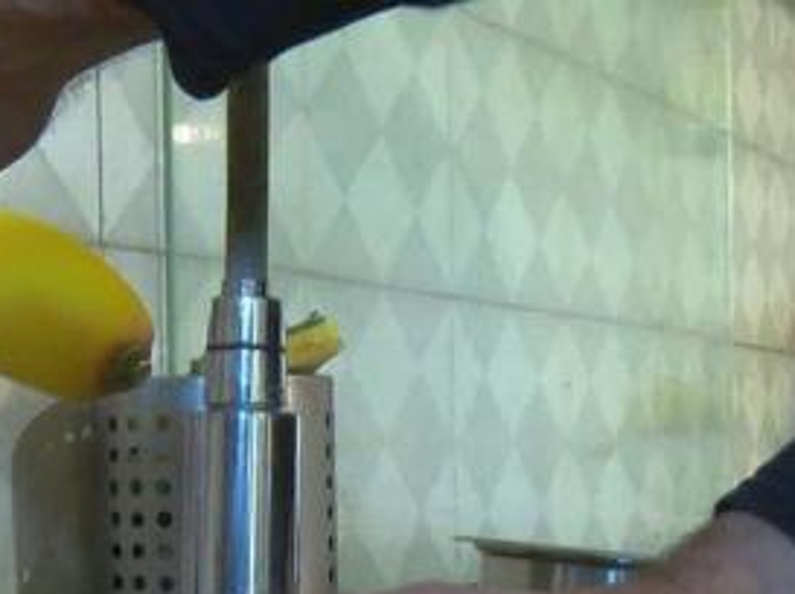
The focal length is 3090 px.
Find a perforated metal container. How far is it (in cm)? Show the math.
Location: (161, 505)
Endpoints: (97, 580), (333, 400)
Size in pixels = sqrt((333 - 97)^2 + (580 - 400)^2) = 297 px
Actual size ≈ 12.6 cm
Depth = focal length * actual size / size in pixels = 3090 * 12.6 / 297 = 131.1 cm
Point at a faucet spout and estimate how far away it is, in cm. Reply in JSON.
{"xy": [243, 409], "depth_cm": 86.1}
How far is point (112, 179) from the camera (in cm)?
138.4
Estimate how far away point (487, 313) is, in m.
1.851
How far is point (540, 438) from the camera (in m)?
1.934
